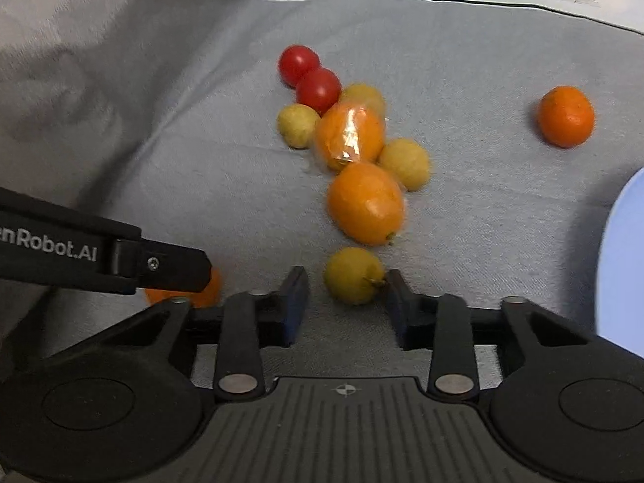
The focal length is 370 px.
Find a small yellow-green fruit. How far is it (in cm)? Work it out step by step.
Location: (353, 274)
Edge pixels: (328, 258), (377, 291)
Apparent size = sqrt((377 - 328)^2 + (291 - 258)^2) = 59 px
True size ≈ 2.7 cm
Depth = focal length * true size / apparent size = 370 * 2.7 / 59 = 16.9 cm
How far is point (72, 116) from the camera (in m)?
0.194
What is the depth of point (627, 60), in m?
0.240
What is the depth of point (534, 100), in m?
0.231
